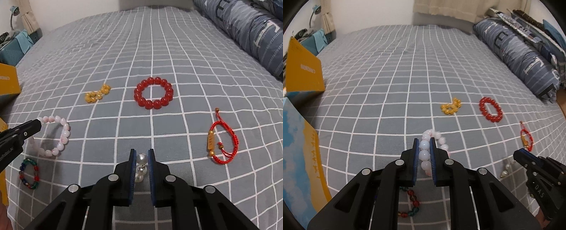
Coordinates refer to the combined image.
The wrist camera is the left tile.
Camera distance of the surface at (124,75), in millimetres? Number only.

273

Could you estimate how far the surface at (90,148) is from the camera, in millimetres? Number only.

170

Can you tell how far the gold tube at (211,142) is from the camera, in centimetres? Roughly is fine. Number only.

15

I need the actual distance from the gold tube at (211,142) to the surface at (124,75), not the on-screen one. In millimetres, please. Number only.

217

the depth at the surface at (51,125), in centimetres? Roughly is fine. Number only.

20

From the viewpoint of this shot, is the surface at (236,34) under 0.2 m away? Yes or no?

no

